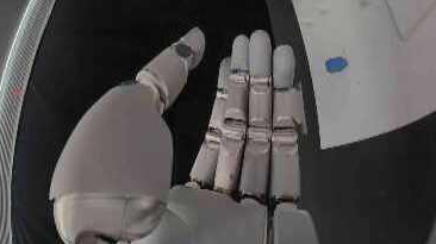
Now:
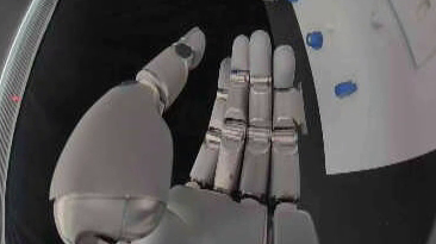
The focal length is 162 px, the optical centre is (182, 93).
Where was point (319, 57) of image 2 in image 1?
[312, 35]
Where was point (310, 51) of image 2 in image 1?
[303, 31]
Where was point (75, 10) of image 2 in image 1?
[75, 2]
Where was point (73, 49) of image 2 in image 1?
[74, 41]
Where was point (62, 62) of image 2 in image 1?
[64, 54]
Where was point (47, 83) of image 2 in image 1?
[49, 76]
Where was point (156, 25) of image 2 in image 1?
[156, 14]
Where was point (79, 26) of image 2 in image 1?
[79, 18]
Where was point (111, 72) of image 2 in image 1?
[113, 61]
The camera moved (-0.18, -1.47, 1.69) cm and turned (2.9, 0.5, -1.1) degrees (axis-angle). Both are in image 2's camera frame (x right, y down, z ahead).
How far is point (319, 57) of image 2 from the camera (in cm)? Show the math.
Same point in image 1: (312, 35)
Lens distortion: too large to triangulate
Depth by eye ≈ 19.3 cm
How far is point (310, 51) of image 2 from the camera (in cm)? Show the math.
Same point in image 1: (303, 31)
Lens distortion: too large to triangulate
Depth by eye ≈ 22.0 cm
